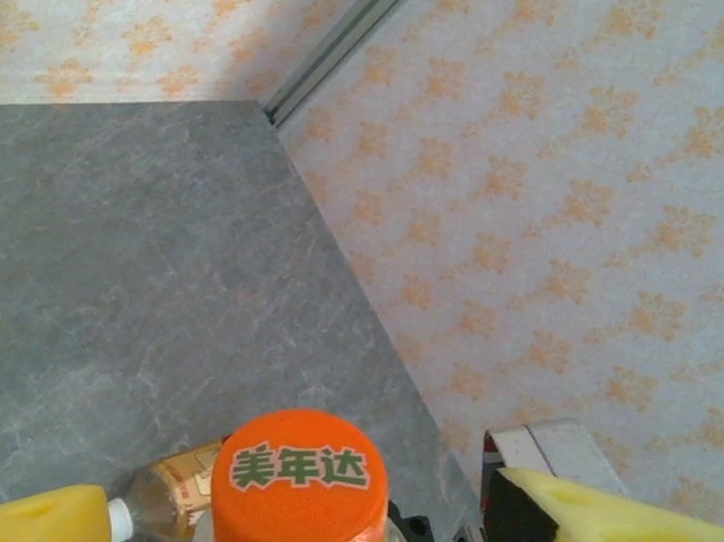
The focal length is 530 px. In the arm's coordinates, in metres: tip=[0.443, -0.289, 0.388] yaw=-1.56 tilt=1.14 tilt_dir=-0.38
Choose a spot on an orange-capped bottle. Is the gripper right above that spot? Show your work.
Orange-capped bottle: at (298, 494)
Going straight down, the gripper lands at: (295, 495)
Offset right in the picture ≈ -0.005 m
Offset up in the picture ≈ -0.001 m
Picture right, in the arm's axes = (cos(yaw), sin(yaw)) = (cos(-1.56), sin(-1.56)) = (0.011, -1.000)
Picture up, in the arm's axes = (-sin(yaw), cos(yaw)) = (1.000, 0.011)
Move = offset right * picture right + offset up * picture up = -0.005 * (0.011, -1.000) + (-0.001) * (1.000, 0.011) = (-0.001, 0.005) m
New position = tip + move = (0.443, -0.289) + (-0.001, 0.005) = (0.442, -0.284) m
Distance to move = sqrt((-0.001)^2 + 0.005^2) = 0.005 m
Lined up (within 0.02 m)? 0.005 < 0.02, so yes
